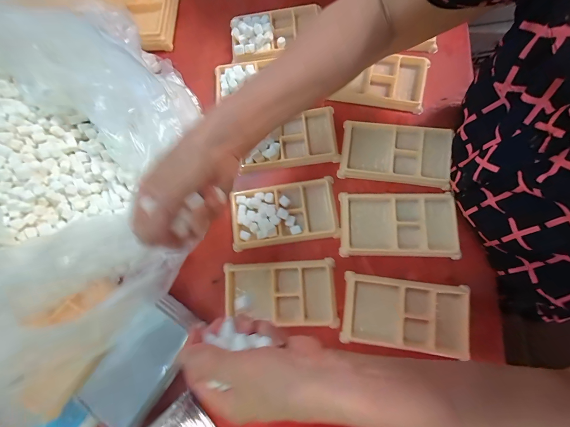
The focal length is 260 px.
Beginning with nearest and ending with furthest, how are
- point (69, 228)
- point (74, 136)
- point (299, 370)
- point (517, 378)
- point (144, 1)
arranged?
point (299, 370) → point (517, 378) → point (69, 228) → point (74, 136) → point (144, 1)

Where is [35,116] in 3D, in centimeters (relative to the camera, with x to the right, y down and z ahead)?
(-35.3, -13.7, 36.4)

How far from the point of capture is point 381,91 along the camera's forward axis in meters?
0.356

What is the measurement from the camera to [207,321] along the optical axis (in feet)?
1.052

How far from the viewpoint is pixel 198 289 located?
0.334 m

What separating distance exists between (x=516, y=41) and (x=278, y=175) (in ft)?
1.128

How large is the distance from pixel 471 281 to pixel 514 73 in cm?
22.2

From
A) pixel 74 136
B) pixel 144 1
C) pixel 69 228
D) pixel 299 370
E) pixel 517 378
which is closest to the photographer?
pixel 299 370

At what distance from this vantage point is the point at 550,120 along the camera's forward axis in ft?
0.579

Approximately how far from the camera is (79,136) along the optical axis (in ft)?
1.263

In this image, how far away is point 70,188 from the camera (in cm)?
34.2

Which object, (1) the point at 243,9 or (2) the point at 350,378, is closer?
(2) the point at 350,378

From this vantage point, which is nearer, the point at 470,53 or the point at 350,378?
the point at 350,378

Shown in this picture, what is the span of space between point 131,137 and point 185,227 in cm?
16.9

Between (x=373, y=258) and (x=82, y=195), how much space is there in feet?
1.288

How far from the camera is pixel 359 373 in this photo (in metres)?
0.187

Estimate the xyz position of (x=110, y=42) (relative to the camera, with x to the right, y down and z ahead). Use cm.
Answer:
(-20.4, -20.0, 30.1)

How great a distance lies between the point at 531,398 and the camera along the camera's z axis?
0.612 ft

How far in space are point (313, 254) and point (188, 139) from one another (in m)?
0.200

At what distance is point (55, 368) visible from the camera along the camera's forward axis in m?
0.265

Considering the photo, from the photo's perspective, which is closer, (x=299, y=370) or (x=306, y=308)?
(x=299, y=370)

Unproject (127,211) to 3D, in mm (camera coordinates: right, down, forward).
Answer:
(-199, -2, 325)

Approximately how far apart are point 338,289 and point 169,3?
1.686ft
